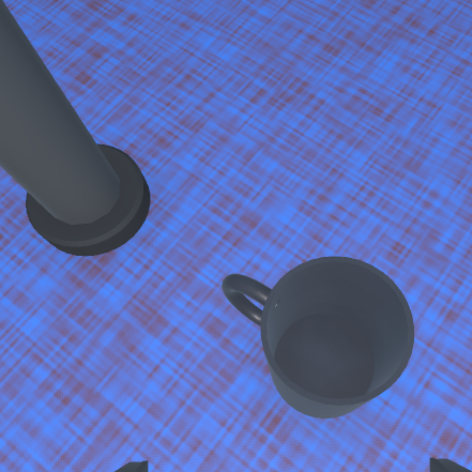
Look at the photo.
What forward advance puts the fingertips level with the mug at x=329, y=332?
A: 16.6 cm
B: 7.9 cm
A
What forward advance puts the fingertips level with the spot at x=157, y=415?
A: 15.8 cm
B: 35.0 cm
C: 23.5 cm
A
What forward advance puts the fingertips level with the spot at x=272, y=103?
A: 37.3 cm
B: 24.3 cm
B
What forward advance puts the fingertips level with the spot at x=174, y=100?
A: 40.0 cm
B: 25.0 cm
B
Is the mug at x=329, y=332 sitting left or right of the fingertips?
A: right
B: left
A
hmm, the spot at x=174, y=100... left of my hand or right?
A: right
B: left
B
